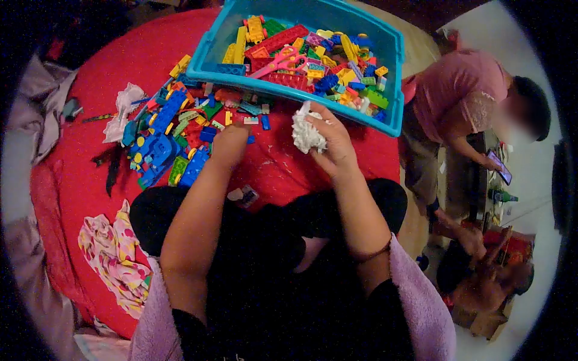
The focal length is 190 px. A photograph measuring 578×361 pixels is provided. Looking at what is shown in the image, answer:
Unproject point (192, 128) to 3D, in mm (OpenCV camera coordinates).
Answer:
(-204, -132, 359)

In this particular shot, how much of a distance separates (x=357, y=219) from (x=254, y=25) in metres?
0.509

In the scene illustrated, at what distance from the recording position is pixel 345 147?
0.859 ft

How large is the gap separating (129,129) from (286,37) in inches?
17.25

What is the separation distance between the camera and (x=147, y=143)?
0.326m

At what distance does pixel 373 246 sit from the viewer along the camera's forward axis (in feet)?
0.965

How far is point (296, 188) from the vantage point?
1.436 ft

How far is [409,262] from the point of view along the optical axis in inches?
9.14

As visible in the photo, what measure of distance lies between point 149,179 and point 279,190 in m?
0.318

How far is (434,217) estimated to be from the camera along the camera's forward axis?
115.5 centimetres

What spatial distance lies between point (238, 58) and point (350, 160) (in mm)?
324

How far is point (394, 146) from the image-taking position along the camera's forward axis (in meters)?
0.457

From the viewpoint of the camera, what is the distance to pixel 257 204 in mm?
443

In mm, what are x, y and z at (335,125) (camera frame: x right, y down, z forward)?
(78, -95, 264)

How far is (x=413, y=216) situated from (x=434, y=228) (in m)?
0.247

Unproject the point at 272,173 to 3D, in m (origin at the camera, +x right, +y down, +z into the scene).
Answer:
(-0.028, -0.032, 0.422)

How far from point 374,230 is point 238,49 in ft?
1.549

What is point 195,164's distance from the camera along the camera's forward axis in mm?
370
